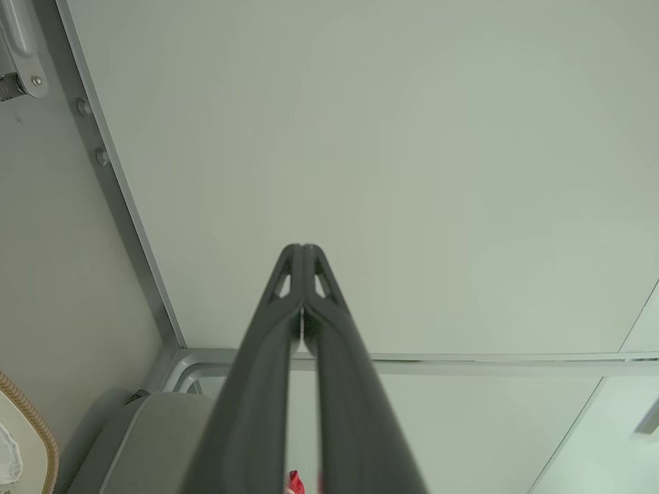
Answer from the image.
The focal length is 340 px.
whats closer to the camera pixel (430, 422) or pixel (382, 224)
A) pixel (382, 224)
B) pixel (430, 422)
A
Range to pixel (422, 364)?
A) 1436 millimetres
B) 2448 millimetres
C) 4173 millimetres
D) 842 millimetres
D
Which one is closer to the lens, pixel (465, 140) or pixel (525, 405), in this image?
A) pixel (525, 405)
B) pixel (465, 140)
B
